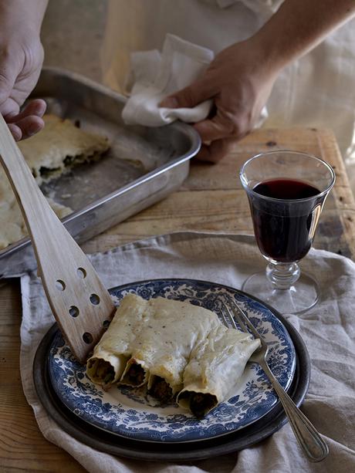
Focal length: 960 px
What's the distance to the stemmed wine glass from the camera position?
1.035 meters, roughly.

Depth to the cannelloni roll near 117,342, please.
Roughly 0.958 meters.

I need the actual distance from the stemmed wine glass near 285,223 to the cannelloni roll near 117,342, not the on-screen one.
Roughly 0.226 meters in a straight line.

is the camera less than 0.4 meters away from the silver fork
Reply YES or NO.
NO.

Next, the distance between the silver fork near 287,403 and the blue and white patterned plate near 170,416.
They're about 0.111 meters apart.

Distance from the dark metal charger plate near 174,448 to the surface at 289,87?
Roughly 0.764 meters in a straight line.

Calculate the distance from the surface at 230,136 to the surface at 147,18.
About 0.278 meters apart.

